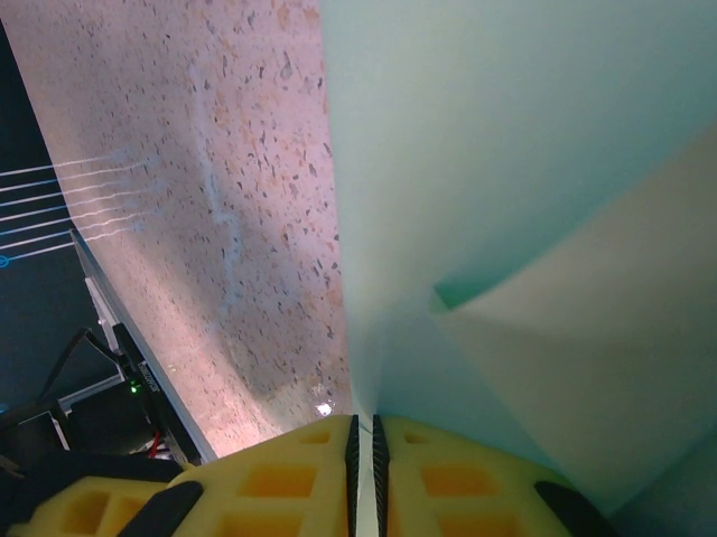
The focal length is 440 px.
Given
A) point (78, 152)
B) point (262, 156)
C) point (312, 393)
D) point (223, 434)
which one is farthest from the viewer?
point (78, 152)

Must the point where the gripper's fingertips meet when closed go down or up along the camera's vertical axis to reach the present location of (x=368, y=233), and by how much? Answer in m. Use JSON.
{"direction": "up", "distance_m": 0.042}

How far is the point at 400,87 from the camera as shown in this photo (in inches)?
2.49

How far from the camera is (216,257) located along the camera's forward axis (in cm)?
15.4

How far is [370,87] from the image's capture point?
0.223ft

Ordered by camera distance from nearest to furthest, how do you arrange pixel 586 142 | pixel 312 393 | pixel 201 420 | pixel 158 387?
pixel 586 142
pixel 312 393
pixel 201 420
pixel 158 387

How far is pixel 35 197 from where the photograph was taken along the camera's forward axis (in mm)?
554

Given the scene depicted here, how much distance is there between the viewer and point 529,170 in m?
0.05

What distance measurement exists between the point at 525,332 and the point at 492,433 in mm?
21

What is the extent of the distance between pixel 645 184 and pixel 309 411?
0.11m

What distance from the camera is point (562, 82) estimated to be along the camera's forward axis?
46 mm

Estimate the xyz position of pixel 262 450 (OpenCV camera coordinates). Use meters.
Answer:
(-0.016, 0.029, 0.072)

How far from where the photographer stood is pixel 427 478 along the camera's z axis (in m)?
0.07

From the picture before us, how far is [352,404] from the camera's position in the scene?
0.362ft

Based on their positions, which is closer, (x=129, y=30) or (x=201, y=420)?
(x=129, y=30)

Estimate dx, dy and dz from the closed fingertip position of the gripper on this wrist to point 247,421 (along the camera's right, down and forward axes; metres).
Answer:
(-0.052, 0.032, 0.104)

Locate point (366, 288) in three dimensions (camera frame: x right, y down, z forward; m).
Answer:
(0.001, 0.003, 0.086)

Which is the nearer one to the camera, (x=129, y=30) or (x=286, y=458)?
(x=286, y=458)

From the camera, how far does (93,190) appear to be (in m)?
0.32

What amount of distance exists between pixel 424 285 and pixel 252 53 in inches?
2.43

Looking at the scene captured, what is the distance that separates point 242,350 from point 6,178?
545 millimetres

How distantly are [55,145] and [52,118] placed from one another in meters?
0.06

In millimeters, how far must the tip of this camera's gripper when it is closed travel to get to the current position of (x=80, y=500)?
80

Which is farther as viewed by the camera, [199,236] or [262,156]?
[199,236]

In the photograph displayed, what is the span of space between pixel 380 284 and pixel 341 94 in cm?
3.4

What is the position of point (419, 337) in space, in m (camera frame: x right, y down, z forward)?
(0.011, 0.012, 0.079)

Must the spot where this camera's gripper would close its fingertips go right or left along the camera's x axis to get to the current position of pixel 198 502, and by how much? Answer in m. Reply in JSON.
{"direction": "left", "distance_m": 0.023}
